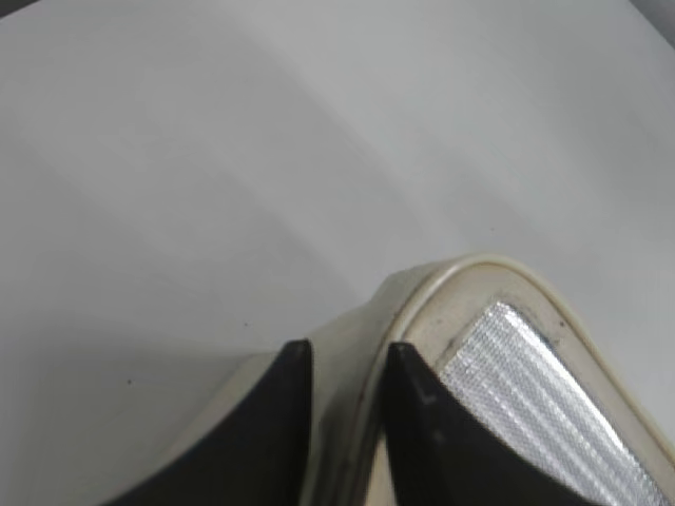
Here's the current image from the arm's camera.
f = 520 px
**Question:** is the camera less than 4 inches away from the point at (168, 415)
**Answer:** No

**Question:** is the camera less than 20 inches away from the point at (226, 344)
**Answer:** Yes

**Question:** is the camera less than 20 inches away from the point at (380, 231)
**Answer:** Yes

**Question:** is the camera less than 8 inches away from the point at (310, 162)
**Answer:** No

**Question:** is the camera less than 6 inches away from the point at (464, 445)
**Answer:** Yes

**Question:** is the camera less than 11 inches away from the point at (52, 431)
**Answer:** Yes

